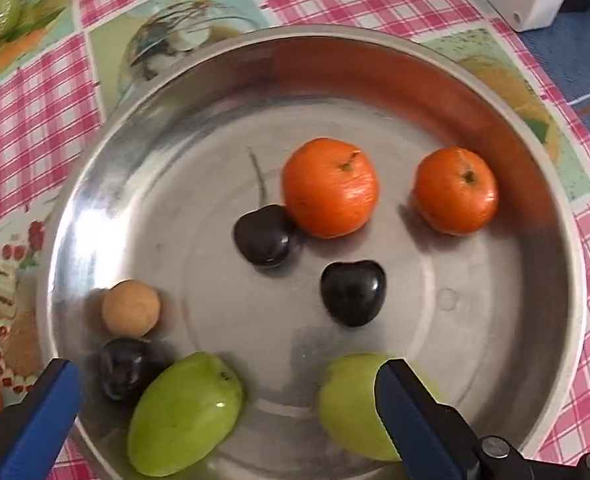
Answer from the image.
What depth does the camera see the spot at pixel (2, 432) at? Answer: The depth is 6.2 centimeters.
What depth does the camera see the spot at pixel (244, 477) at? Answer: The depth is 15.7 centimeters.
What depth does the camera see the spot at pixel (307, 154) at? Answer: The depth is 15.8 centimeters.
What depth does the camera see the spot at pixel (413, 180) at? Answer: The depth is 18.8 centimeters.
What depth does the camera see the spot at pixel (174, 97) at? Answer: The depth is 18.5 centimeters.
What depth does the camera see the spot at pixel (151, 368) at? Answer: The depth is 15.9 centimeters.
